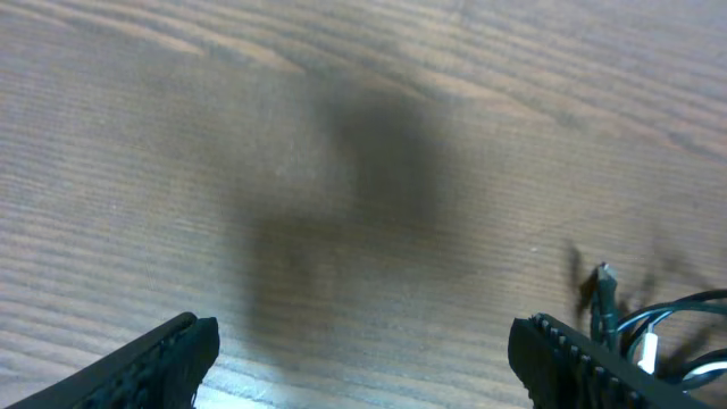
**Question:** What depth does the camera see point (657, 285) at, in cm?
**Answer:** 21.6 cm

**Question:** is point (493, 337) further away than 10 cm from cam
(Y/N)
**Answer:** Y

**Question:** From the camera's point of view, is point (487, 277) more than 9.3 cm away? (Y/N)
**Answer:** Y

**Question:** How far does point (410, 376) sit from point (487, 277), in cm?
**Answer:** 6.8 cm

**Question:** Is point (103, 266) further away from the camera than point (241, 107)? (Y/N)
**Answer:** N

